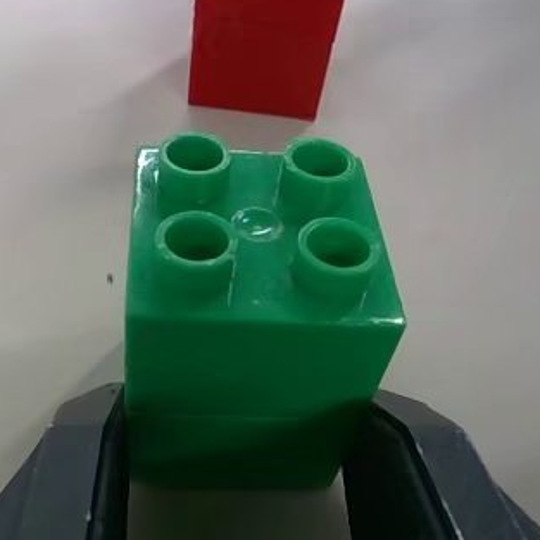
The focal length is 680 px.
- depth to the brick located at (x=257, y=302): 0.08 metres.
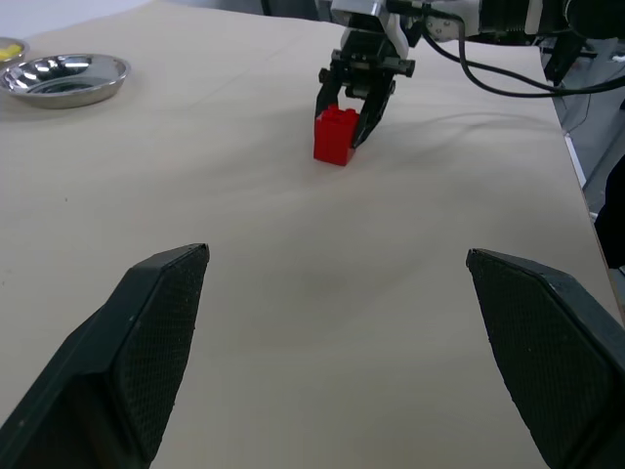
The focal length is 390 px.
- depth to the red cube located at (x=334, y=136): 0.34 metres.
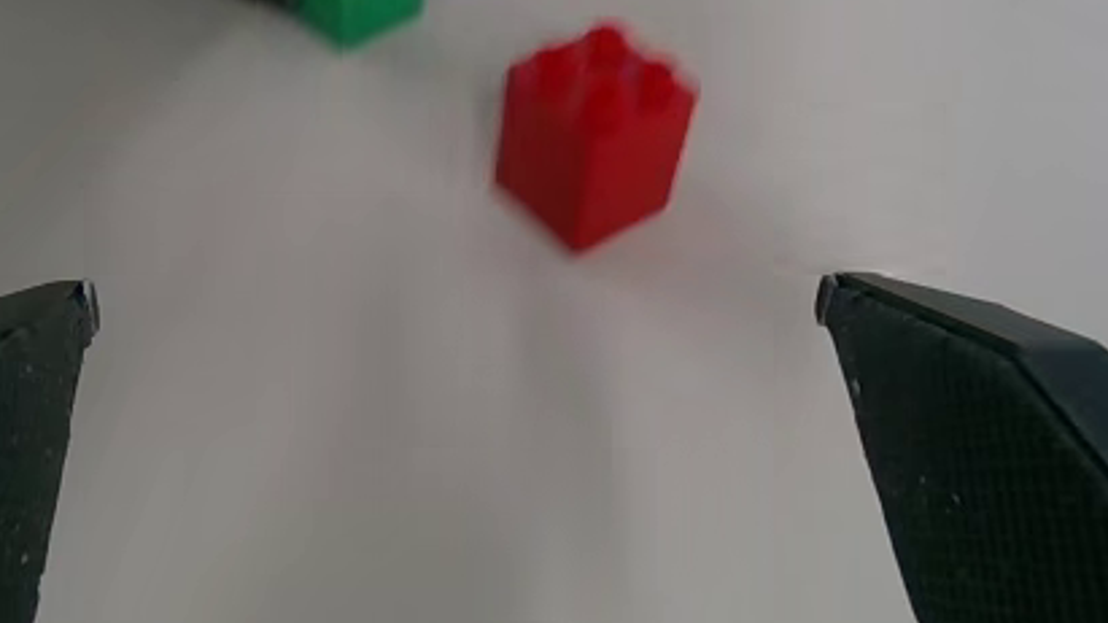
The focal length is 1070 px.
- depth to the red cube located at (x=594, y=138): 0.23 metres.
